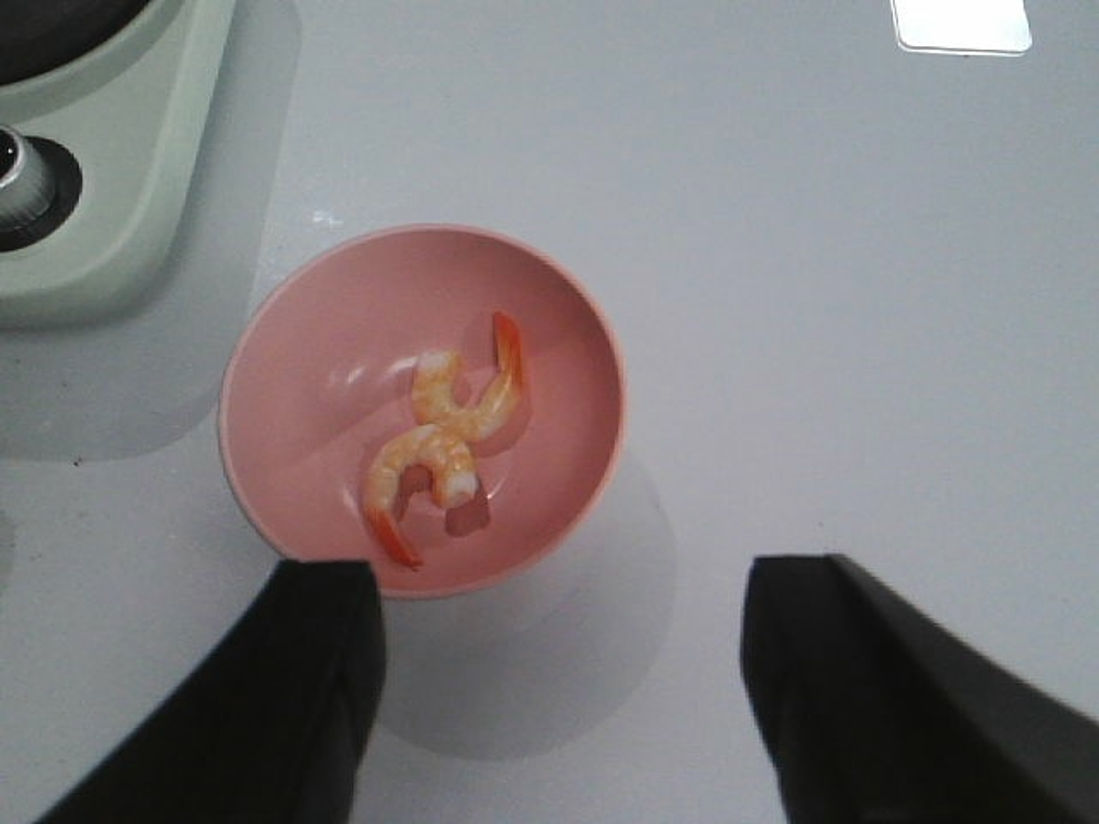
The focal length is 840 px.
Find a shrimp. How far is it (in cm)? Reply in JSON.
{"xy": [433, 447], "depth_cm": 31.8}
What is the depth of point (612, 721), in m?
0.298
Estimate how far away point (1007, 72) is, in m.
0.421
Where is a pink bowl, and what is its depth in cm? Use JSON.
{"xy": [318, 376], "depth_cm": 31.7}
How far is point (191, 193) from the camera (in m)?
0.384
